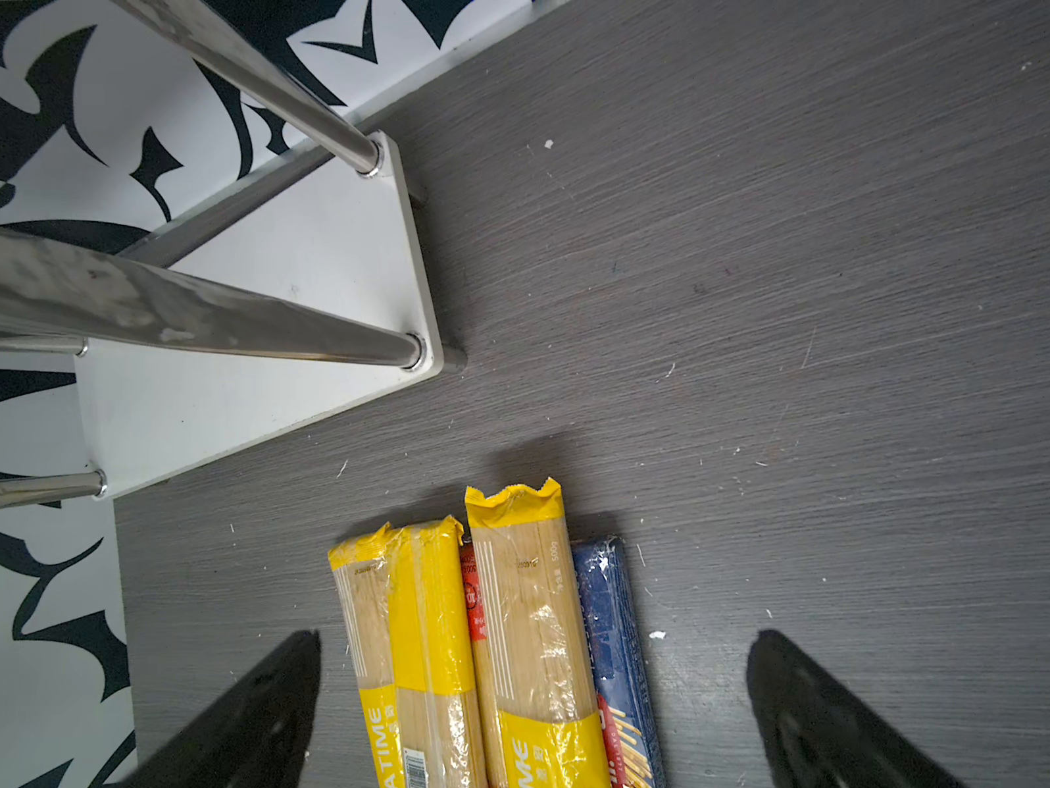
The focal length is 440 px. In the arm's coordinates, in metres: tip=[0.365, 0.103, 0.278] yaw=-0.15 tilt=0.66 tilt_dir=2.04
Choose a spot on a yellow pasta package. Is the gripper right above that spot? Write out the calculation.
Yellow pasta package: at (542, 670)
Going straight down, the gripper lands at: (693, 489)
Gap right in the image ~ -0.098 m
Gap up in the image ~ -0.118 m
Image right, in the arm's axes = (cos(yaw), sin(yaw)) = (cos(-0.15), sin(-0.15)) = (0.989, -0.149)
Image up, in the arm's axes = (-sin(yaw), cos(yaw)) = (0.149, 0.989)
Move = gap right * image right + gap up * image up = -0.098 * (0.989, -0.149) + (-0.118) * (0.149, 0.989) = (-0.115, -0.102) m
Target = tip + move = (0.365, 0.103) + (-0.115, -0.102) = (0.250, 0.001) m
Length of the move = sqrt((-0.115)**2 + (-0.102)**2) = 0.154 m
Lined up (within 0.02 m)? 0.154 >= 0.02, so no
